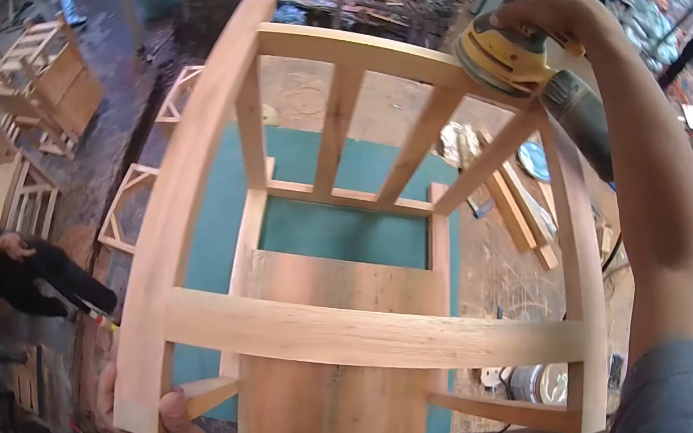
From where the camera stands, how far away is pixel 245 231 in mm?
677

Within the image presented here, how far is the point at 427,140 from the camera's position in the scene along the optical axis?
0.508m

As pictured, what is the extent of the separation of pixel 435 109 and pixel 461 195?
0.875 feet

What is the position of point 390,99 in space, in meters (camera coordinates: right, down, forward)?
(0.121, -0.336, 0.943)

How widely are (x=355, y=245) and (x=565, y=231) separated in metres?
0.474

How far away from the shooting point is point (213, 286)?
25.90 inches

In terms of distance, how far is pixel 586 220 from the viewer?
1.044 feet

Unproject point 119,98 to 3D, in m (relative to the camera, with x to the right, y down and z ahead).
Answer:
(-1.500, -0.801, 1.824)

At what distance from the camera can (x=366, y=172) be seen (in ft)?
2.737

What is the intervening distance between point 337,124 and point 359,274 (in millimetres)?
277

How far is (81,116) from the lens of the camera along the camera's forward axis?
5.009 ft

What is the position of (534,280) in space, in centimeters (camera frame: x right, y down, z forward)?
(50.7, 16.6, 81.9)

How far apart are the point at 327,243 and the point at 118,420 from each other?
56.9cm

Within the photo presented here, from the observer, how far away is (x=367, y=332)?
0.239 m

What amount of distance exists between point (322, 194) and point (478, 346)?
1.687 ft

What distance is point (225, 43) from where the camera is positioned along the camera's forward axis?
0.332 meters

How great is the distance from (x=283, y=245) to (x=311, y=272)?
0.407ft

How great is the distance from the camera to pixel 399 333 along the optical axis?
0.243 m
